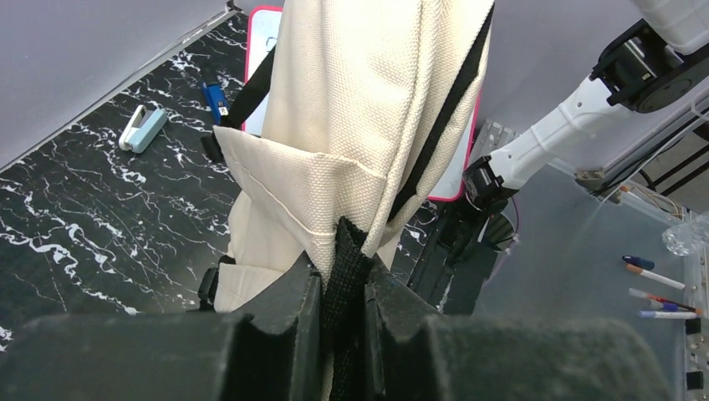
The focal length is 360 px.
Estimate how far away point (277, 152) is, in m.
0.123
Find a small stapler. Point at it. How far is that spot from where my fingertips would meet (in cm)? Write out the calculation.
Where the fingertips would meet: at (342, 247), depth ≈ 14.9 cm
Small stapler: at (146, 123), depth ≈ 69.1 cm
Ahead = object depth - fingertip depth = 69.1 - 14.9 = 54.2 cm
Right of the fingertips ≈ -38.6 cm
Down from the fingertips ≈ -17.3 cm
Total distance = sqrt(ahead^2 + right^2 + down^2) = sqrt(54.2^2 + (-38.6)^2 + (-17.3)^2) = 68.8 cm
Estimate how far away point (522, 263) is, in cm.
70.0
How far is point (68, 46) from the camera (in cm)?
65.0
